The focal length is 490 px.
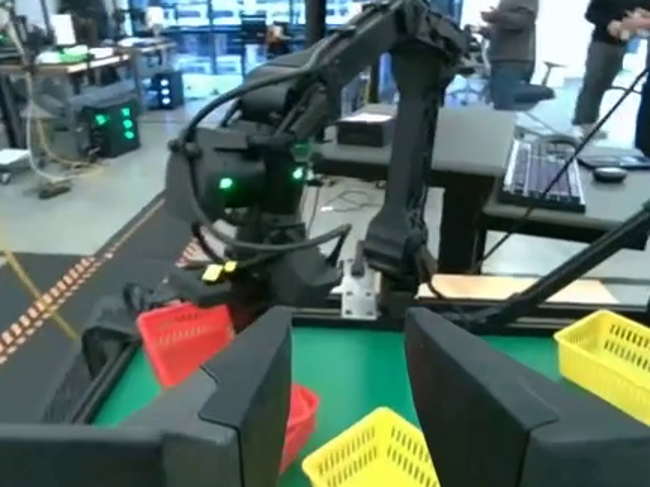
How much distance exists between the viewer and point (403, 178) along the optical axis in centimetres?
64.7

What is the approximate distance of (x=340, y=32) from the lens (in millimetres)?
470

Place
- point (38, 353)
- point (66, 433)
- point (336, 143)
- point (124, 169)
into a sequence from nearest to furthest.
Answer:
point (66, 433)
point (336, 143)
point (38, 353)
point (124, 169)

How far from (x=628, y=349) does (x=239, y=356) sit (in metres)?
0.702

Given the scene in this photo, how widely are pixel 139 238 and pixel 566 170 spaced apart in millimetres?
2595

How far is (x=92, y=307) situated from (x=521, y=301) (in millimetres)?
2155

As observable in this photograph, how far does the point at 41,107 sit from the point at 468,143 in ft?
15.252

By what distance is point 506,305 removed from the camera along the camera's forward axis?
702 mm

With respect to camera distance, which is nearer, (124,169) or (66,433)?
(66,433)

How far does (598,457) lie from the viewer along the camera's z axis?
0.046 metres

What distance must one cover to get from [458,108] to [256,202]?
123.0 centimetres

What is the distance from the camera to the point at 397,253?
2.176ft

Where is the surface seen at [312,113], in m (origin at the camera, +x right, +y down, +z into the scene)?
(-0.011, -0.110, 0.415)

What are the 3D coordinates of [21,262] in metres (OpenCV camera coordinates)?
(-1.765, 0.109, 2.734)

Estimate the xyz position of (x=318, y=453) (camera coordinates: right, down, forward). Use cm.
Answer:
(-0.7, 19.3, 44.3)

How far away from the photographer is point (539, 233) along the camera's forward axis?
3.257ft

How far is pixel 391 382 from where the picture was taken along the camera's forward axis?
0.616m

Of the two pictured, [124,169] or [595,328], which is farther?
[124,169]

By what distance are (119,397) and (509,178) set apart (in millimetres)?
869

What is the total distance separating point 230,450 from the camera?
58 mm

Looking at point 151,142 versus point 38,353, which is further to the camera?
point 151,142

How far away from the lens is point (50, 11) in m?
4.617

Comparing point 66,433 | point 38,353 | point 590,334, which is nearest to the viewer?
point 66,433
